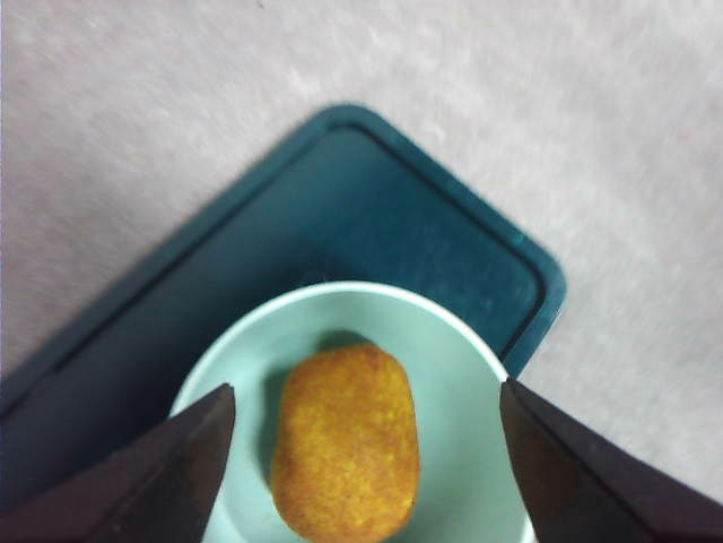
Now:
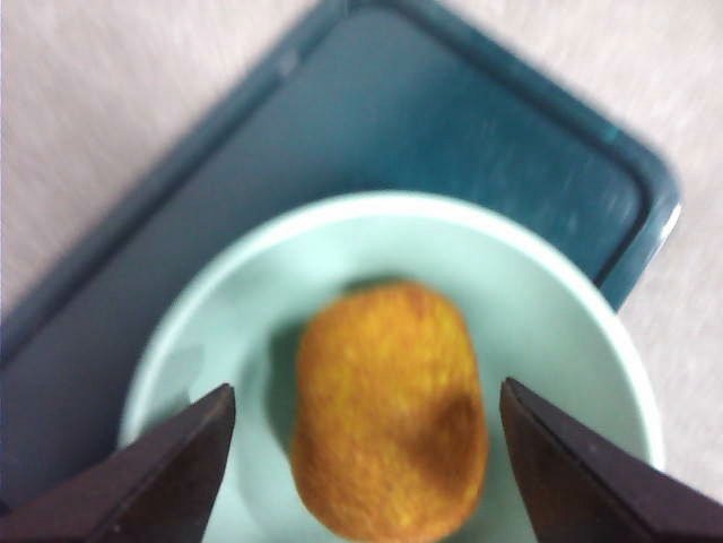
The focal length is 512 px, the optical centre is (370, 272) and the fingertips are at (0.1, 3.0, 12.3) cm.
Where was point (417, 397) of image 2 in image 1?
[371, 428]
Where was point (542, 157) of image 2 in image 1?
[468, 253]
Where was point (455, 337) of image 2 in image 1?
[400, 385]
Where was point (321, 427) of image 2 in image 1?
[300, 449]
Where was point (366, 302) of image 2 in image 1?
[337, 356]
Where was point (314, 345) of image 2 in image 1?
[296, 386]
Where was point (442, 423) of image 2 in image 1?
[388, 448]
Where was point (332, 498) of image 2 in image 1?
[305, 504]
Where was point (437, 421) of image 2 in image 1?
[385, 447]
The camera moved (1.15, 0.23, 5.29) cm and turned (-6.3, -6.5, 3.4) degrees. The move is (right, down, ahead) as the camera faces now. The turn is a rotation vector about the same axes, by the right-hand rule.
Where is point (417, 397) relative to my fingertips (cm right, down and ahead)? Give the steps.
Same point in image 1: (371, 428)
Lens distortion: small
With the camera's turn undone = (371, 428) rotated by (6.3, 6.5, -3.4) degrees = (436, 367)
Parallax in y = 367 - 397 = -30 px
Pixels from centre = 367 - 272 = 95 px
Depth = (focal length * move down - pixels from centre * move ahead) / parallax = (512 * 0.23 - 95 * 5.29) / (-30) = (117.76 - 502.55) / (-30) = -384.79 / (-30) = 12.8 cm
Right of the camera = (x - centre x) * depth / focal length = (417 - 370) * 12.8 / 512 = 1.2 cm
Down from the camera = (y - centre y) * depth / focal length = (397 - 272) * 12.8 / 512 = 3.1 cm
Offset = (right, down, depth) - fingertips = (1.2, 3.1, 12.8) - (0.1, 3.0, 12.3) = (1.1, 0.1, 0.5) cm
If I closed now, would that point be between the fingertips? yes
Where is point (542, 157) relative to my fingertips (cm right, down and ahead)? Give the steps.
Same point in image 1: (468, 253)
Lens distortion: small
With the camera's turn undone = (468, 253) rotated by (6.3, 6.5, -3.4) degrees = (528, 187)
Parallax in y = 187 - 157 = 30 px
Pixels from centre = 187 - 272 = -85 px
Depth = (focal length * move down - pixels from centre * move ahead) / parallax = (512 * 0.23 - (-85) * 5.29) / 30 = (117.76 - (-449.65)) / 30 = 567.41 / 30 = 18.9 cm
Right of the camera = (x - centre x) * depth / focal length = (542 - 370) * 18.9 / 512 = 6.3 cm
Down from the camera = (y - centre y) * depth / focal length = (157 - 272) * 18.9 / 512 = -4.2 cm
Offset = (right, down, depth) - fingertips = (6.3, -4.2, 18.9) - (0.1, 3.0, 12.3) = (6.2, -7.2, 6.6) cm
If I closed now, would that point be between the fingertips? no
